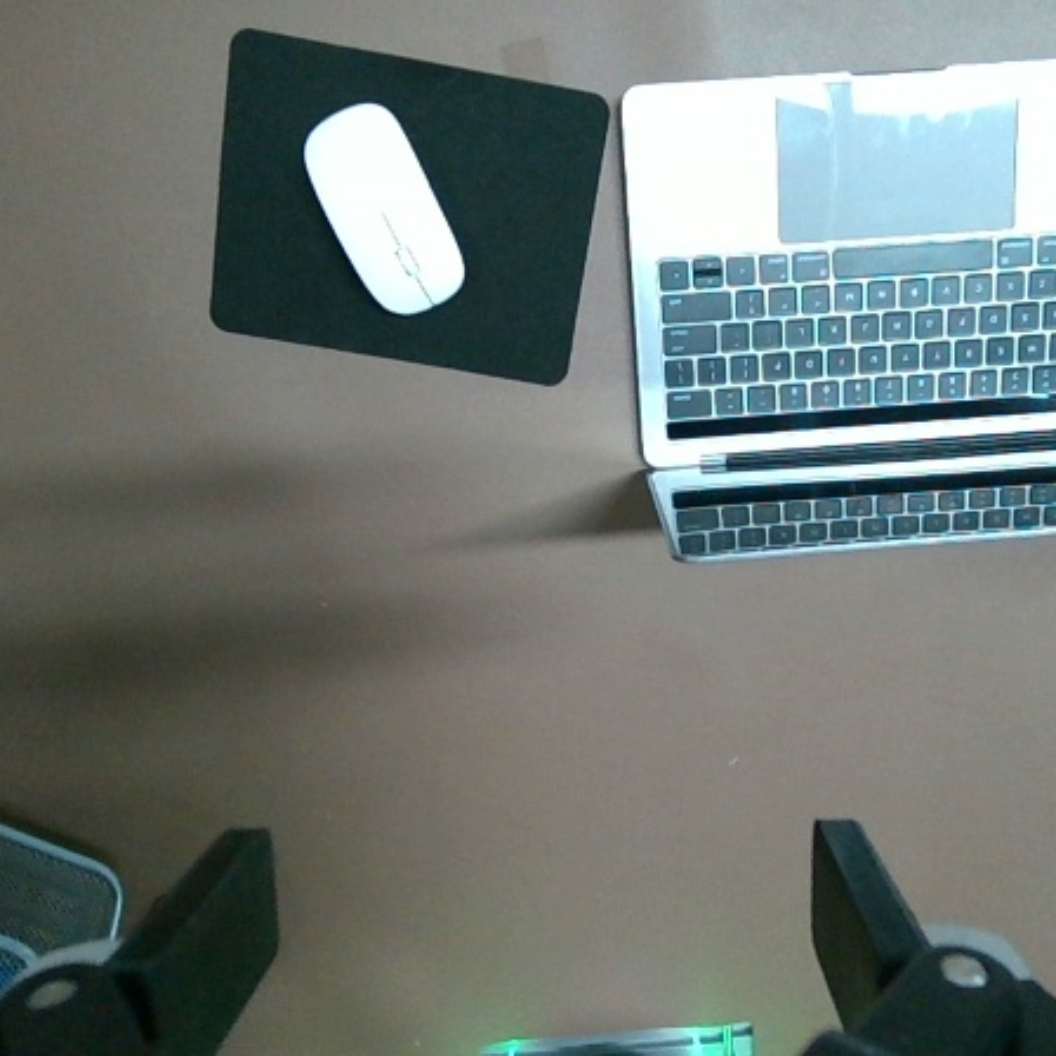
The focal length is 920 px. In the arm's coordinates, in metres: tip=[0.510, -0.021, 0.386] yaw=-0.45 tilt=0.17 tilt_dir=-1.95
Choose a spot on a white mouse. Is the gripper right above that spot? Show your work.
White mouse: pixel (371, 182)
Going straight down, the gripper lands at: (579, 439)
Offset right in the image: about -0.107 m
Offset up in the image: about 0.145 m
Image right, in the arm's axes = (cos(yaw), sin(yaw)) = (cos(-0.45), sin(-0.45)) = (0.900, -0.435)
Image up, in the arm's axes = (-sin(yaw), cos(yaw)) = (0.435, 0.900)
Move = offset right * image right + offset up * image up = -0.107 * (0.900, -0.435) + 0.145 * (0.435, 0.900) = (-0.033, 0.177) m
New position = tip + move = (0.510, -0.021) + (-0.033, 0.177) = (0.477, 0.156) m
Length of the move = sqrt((-0.033)^2 + 0.177^2) = 0.180 m
Lined up (within 0.02 m)? 0.180 >= 0.02, so no
